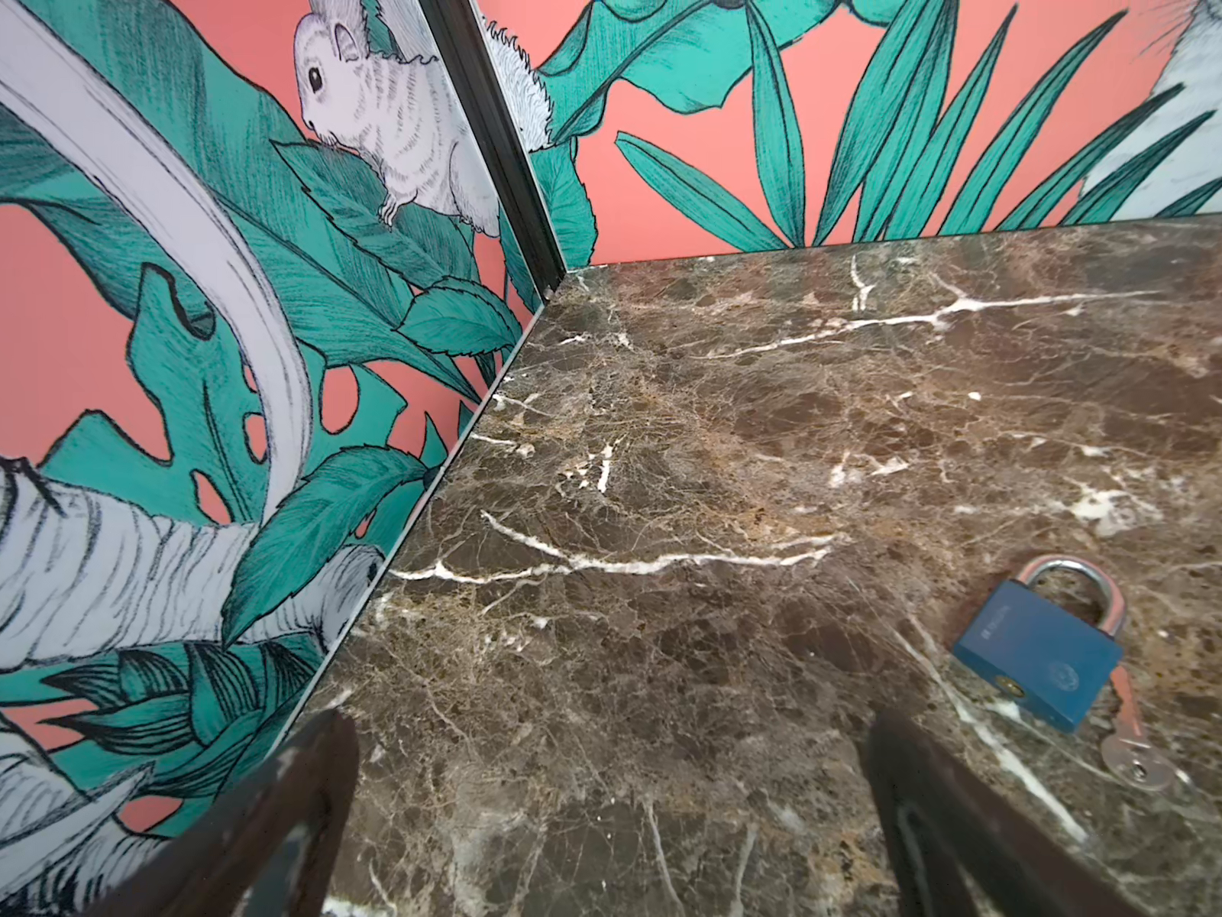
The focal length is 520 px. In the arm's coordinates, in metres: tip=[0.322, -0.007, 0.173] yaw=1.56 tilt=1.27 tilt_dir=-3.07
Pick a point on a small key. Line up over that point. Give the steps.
Small key: pixel (1130, 756)
Going straight down, the gripper lands at: (705, 882)
Gap right in the picture: about 0.164 m
Gap up in the picture: about 0.028 m
Picture right, in the arm's axes = (cos(yaw), sin(yaw)) = (cos(1.56), sin(1.56)) = (0.011, 1.000)
Picture up, in the arm's axes = (-sin(yaw), cos(yaw)) = (-1.000, 0.011)
Move = gap right * picture right + gap up * picture up = 0.164 * (0.011, 1.000) + 0.028 * (-1.000, 0.011) = (-0.026, 0.164) m
New position = tip + move = (0.322, -0.007) + (-0.026, 0.164) = (0.296, 0.157) m
Length of the move = sqrt((-0.026)^2 + 0.164^2) = 0.166 m
Lined up to begin with (within 0.02 m)? 0.166 >= 0.02, so no
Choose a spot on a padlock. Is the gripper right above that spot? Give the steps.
Padlock: pixel (1029, 644)
Going straight down, the gripper lands at: (705, 882)
Gap right in the picture: about 0.144 m
Gap up in the picture: about 0.065 m
Picture right, in the arm's axes = (cos(yaw), sin(yaw)) = (cos(1.56), sin(1.56)) = (0.011, 1.000)
Picture up, in the arm's axes = (-sin(yaw), cos(yaw)) = (-1.000, 0.011)
Move = gap right * picture right + gap up * picture up = 0.144 * (0.011, 1.000) + 0.065 * (-1.000, 0.011) = (-0.063, 0.145) m
New position = tip + move = (0.322, -0.007) + (-0.063, 0.145) = (0.259, 0.138) m
Length of the move = sqrt((-0.063)^2 + 0.145^2) = 0.158 m
Lined up (within 0.02 m)? 0.158 >= 0.02, so no
